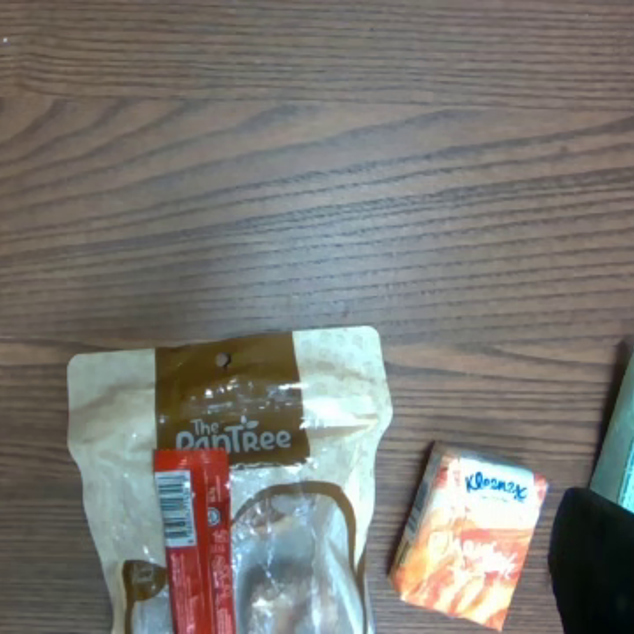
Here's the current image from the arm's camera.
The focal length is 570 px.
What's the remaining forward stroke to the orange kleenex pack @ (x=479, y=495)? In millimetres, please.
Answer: Along the tool axis, the orange kleenex pack @ (x=479, y=495) sits beyond the tool tip by 130 millimetres.
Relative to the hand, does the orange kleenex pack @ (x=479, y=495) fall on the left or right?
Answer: With the gripper as reference, the orange kleenex pack @ (x=479, y=495) sits to the right.
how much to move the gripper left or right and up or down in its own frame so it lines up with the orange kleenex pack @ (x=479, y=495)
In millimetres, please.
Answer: In the end effector's frame, pointing the fingers straight at the orange kleenex pack @ (x=479, y=495) calls for a shift of 113 millimetres to the right and 117 millimetres down.
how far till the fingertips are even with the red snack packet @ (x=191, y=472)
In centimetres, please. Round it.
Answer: Projected onto the approach axis, the distance from the fingertips to the red snack packet @ (x=191, y=472) comes to 13 centimetres.
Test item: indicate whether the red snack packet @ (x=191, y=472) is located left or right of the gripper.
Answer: For alignment with the red snack packet @ (x=191, y=472), the direction of travel is left.
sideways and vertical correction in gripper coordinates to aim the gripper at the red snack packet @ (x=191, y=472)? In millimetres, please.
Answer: The alignment correction needed for the red snack packet @ (x=191, y=472) in the end effector's frame is 20 millimetres to the left and 100 millimetres down.
